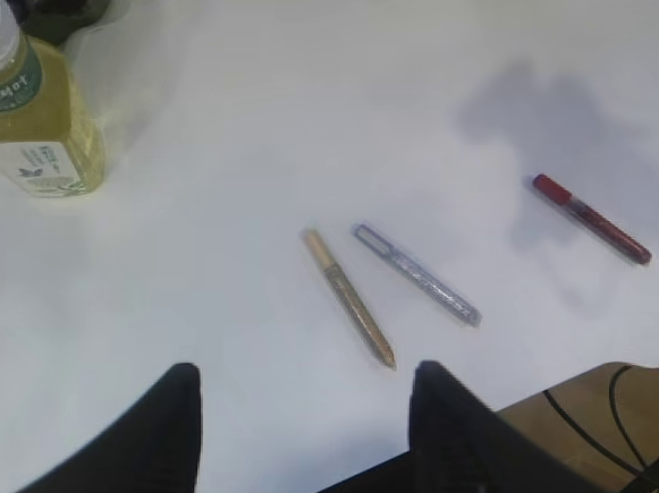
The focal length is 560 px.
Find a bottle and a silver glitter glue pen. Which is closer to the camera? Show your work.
Bottle: at (15, 101), depth ~ 27.3 cm
Silver glitter glue pen: at (400, 261), depth ~ 45.8 cm
Depths: 27.3 < 45.8
Closer: bottle
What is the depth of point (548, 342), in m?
0.481
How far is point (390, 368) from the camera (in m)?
0.450
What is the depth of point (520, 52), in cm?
51.3
